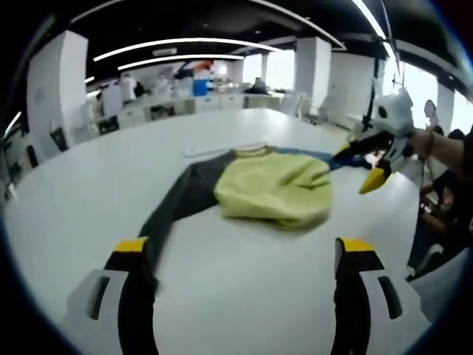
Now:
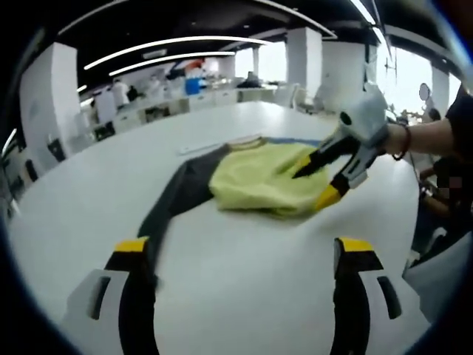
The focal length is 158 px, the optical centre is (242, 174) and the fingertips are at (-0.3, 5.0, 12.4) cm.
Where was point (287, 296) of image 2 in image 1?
[288, 304]
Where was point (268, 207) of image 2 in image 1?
[273, 218]
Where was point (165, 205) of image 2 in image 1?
[169, 208]
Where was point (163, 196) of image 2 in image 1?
[167, 198]
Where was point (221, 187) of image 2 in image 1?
[226, 194]
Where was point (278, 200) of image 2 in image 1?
[283, 211]
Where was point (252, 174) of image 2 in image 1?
[257, 183]
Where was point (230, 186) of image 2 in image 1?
[236, 194]
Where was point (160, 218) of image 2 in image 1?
[162, 221]
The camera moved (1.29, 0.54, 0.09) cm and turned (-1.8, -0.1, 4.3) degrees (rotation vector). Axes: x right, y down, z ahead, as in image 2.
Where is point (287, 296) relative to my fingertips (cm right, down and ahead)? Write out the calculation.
In image 1: (288, 304)
Lens distortion: too large to triangulate
Depth by eye: about 13.9 cm
Right of the camera: about 5.4 cm
Down from the camera: about 14.6 cm
Offset = (right, down, depth) - fingertips = (5.4, 14.6, 13.9) - (-0.3, 5.0, 12.4) = (5.7, 9.6, 1.5) cm
Between the fingers? no
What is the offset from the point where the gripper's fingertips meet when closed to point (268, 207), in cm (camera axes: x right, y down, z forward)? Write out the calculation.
In image 1: (273, 218)
Lens distortion: small
Corrected for the turn = (273, 218) rotated by (1.8, 0.1, -4.3) degrees = (276, 210)
Shift in x = 276 - 268 = 8 px, too small to triangulate
Depth by eye: about 24.1 cm
Right of the camera: about 4.1 cm
Down from the camera: about 5.2 cm
Offset = (right, down, depth) - fingertips = (4.1, 5.2, 24.1) - (-0.3, 5.0, 12.4) = (4.4, 0.2, 11.7) cm
Between the fingers? no
